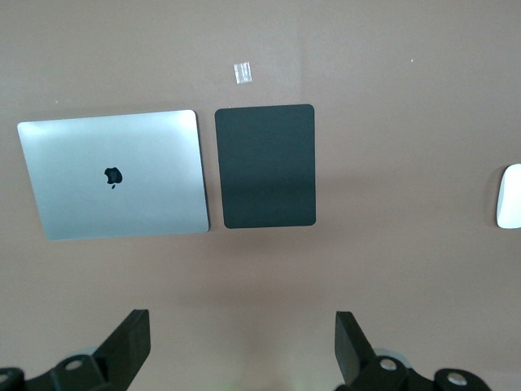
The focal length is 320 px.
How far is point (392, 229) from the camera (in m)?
0.56
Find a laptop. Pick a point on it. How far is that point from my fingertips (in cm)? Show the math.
Where the fingertips would meet: pixel (243, 318), depth ≈ 16.4 cm
Laptop: pixel (115, 175), depth ≈ 54.0 cm
Forward = object depth - fingertip depth = 54.0 - 16.4 = 37.6 cm
Right of the fingertips ≈ -24.4 cm
Down from the fingertips ≈ -10.3 cm
Distance = √(forward² + right² + down²) = √(37.6² + (-24.4)² + (-10.3)²) = 46.0 cm
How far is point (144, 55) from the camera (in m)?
0.49
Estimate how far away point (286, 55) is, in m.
0.49
